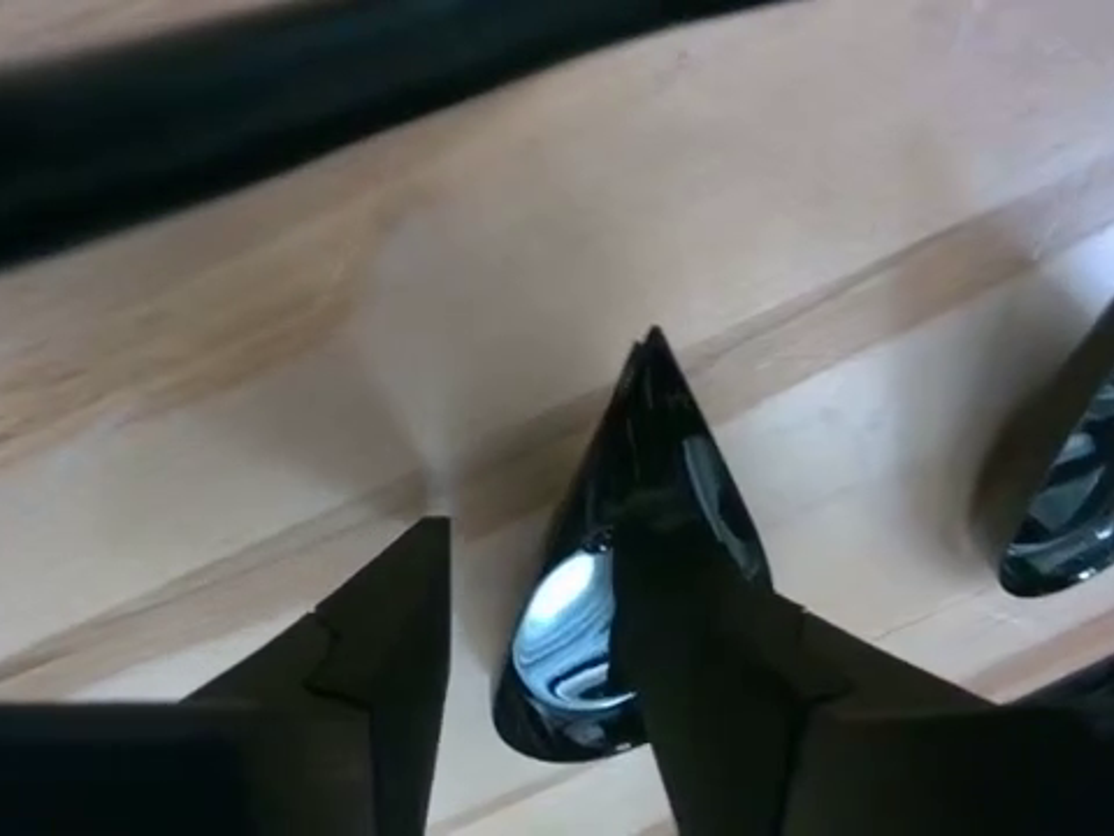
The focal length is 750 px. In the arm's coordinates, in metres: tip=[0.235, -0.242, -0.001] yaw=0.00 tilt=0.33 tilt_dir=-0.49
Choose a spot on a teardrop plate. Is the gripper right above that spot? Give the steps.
Teardrop plate: at (569, 628)
Going straight down, the gripper lands at: (539, 557)
Offset right in the image ≈ 0.004 m
Offset up in the image ≈ -0.012 m
Image right, in the arm's axes = (cos(yaw), sin(yaw)) = (cos(0.00), sin(0.00)) = (1.000, 0.000)
Image up, in the arm's axes = (-sin(yaw), cos(yaw)) = (0.000, 1.000)
Move = offset right · image right + offset up · image up = 0.004 · (1.000, 0.000) + (-0.012) · (0.000, 1.000) = (0.004, -0.012) m
New position = tip + move = (0.235, -0.242) + (0.004, -0.012) = (0.239, -0.254) m
Length of the move = √(0.004² + (-0.012)²) = 0.013 m
Lined up (within 0.02 m)? 0.013 < 0.02, so yes
